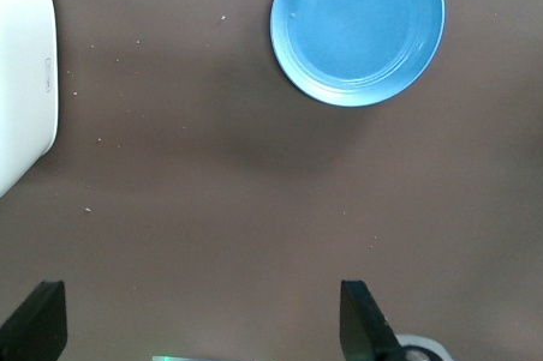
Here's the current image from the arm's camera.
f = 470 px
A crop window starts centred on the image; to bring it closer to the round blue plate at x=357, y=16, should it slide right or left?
right

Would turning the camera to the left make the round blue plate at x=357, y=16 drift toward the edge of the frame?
yes

